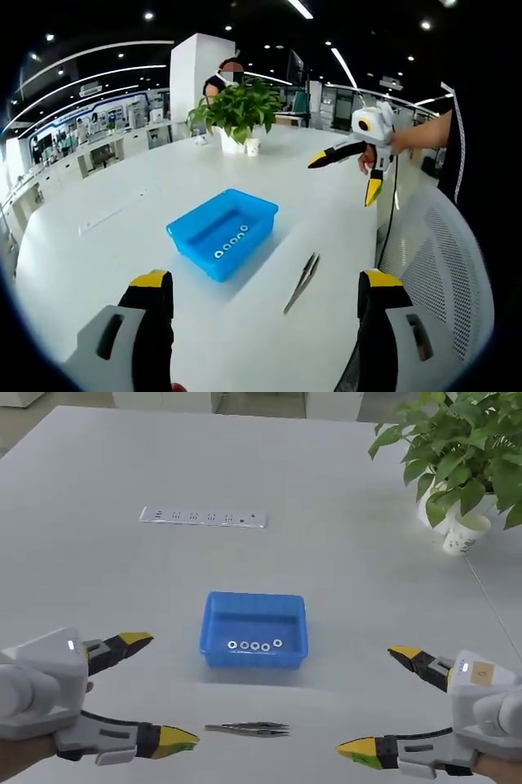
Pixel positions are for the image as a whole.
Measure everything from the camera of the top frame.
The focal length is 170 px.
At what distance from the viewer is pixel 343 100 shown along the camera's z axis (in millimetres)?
4736

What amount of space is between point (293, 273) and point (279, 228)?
0.347 ft

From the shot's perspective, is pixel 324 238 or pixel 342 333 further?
pixel 324 238

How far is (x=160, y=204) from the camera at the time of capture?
386 mm

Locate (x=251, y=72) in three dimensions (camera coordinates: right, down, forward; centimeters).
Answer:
(-39.8, -363.7, 411.9)

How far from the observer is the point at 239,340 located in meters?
0.151

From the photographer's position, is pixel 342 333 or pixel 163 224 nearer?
pixel 342 333

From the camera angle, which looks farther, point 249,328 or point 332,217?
point 332,217

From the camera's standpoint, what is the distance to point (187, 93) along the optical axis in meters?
2.728

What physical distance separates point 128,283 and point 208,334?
159 millimetres

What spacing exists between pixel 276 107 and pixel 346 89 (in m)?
5.677

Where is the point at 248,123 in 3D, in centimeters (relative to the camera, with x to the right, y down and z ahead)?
(-6.3, -29.0, 63.3)

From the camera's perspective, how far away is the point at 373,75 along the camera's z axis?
361.7 centimetres

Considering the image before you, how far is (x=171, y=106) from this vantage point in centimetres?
307.3

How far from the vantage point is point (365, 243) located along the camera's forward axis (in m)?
0.293

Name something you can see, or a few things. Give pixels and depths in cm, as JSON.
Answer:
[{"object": "plant", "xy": [238, 111], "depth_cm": 54.5}]

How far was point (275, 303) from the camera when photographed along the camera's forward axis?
0.201 meters

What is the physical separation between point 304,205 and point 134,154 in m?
2.713
